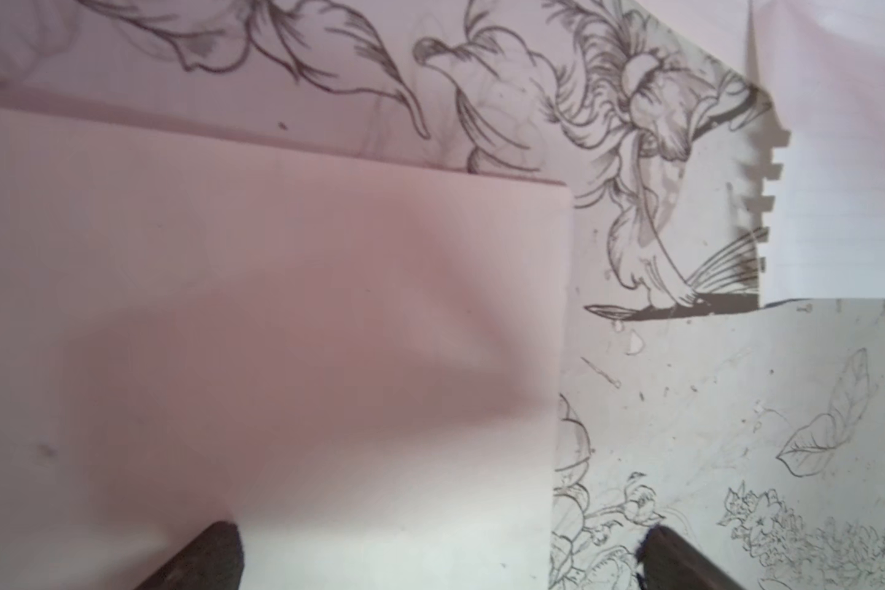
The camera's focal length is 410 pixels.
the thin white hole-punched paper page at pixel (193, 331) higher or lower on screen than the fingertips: higher
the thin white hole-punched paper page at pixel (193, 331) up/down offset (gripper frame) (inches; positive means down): -1.8
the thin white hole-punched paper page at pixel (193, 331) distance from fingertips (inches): 2.8
